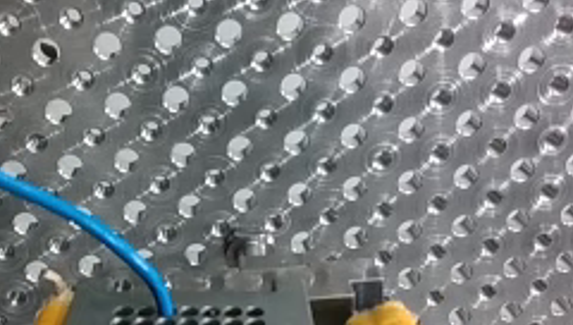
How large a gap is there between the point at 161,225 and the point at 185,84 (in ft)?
0.175

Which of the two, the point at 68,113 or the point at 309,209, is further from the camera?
the point at 309,209

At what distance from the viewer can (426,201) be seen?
0.269 metres

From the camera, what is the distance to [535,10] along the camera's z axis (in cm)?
24.8

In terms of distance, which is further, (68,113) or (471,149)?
(471,149)

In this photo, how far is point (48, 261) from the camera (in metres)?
0.258

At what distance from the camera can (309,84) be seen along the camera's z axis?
0.812 ft

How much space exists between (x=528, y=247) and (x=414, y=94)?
78mm

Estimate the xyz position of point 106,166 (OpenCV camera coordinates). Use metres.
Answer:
(-0.063, 0.001, 0.248)

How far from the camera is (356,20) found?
0.794 feet

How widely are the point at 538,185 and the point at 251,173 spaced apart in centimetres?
10.4

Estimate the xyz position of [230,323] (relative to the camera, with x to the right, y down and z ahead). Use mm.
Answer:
(-11, 32, 142)

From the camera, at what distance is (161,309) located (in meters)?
0.144

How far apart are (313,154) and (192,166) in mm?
43

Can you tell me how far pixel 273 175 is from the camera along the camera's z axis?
258 mm

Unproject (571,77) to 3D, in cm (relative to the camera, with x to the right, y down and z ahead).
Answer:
(9.6, -2.8, 25.8)

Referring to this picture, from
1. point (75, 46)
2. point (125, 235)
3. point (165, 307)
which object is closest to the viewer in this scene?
point (165, 307)

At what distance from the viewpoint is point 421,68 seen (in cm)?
25.0

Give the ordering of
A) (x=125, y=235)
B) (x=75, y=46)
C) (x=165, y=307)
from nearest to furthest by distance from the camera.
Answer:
(x=165, y=307) → (x=75, y=46) → (x=125, y=235)

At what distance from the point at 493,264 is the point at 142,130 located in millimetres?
142

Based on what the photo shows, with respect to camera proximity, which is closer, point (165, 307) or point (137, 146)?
point (165, 307)

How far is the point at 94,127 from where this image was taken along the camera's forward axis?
0.243 metres

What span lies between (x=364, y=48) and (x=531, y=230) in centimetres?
9.6
